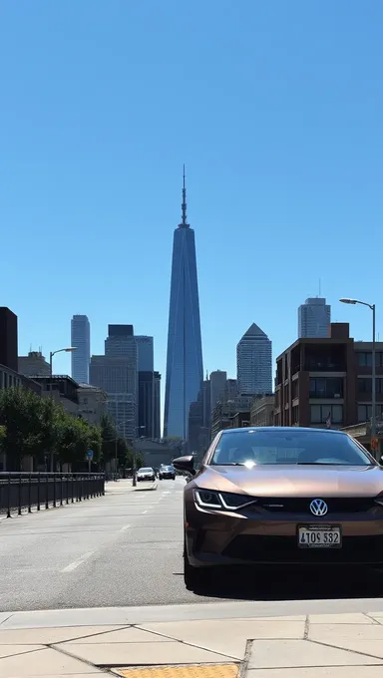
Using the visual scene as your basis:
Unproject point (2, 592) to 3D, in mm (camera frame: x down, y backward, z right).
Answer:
(2524, -8875, -1880)

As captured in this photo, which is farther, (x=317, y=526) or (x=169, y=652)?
(x=317, y=526)

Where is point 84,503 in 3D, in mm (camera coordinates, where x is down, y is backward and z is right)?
(7188, -39094, -4697)

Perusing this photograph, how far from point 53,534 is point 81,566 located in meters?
6.14

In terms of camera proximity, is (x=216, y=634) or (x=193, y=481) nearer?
(x=216, y=634)

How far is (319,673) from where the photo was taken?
493 centimetres

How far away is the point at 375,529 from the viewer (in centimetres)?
732

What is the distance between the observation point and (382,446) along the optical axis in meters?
74.8

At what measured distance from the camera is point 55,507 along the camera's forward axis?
108ft

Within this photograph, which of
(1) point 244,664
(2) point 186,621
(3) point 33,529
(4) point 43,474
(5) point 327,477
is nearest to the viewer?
(1) point 244,664

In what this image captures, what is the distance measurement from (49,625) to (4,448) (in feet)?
202

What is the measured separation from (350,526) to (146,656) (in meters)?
2.40

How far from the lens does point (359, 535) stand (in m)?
7.29

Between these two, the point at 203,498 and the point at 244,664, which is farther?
the point at 203,498

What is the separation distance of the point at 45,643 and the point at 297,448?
3.84m

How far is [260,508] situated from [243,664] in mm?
2267

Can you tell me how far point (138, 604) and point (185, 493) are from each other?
42.5 inches

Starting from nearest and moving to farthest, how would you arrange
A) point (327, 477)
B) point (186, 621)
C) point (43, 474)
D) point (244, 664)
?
point (244, 664)
point (186, 621)
point (327, 477)
point (43, 474)

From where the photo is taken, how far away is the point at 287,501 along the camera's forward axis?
7.41 metres

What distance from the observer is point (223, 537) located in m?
7.38

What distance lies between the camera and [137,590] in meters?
8.55

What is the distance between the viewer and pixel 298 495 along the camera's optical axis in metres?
7.42

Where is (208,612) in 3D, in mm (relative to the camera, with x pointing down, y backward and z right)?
(2142, -6980, 137)
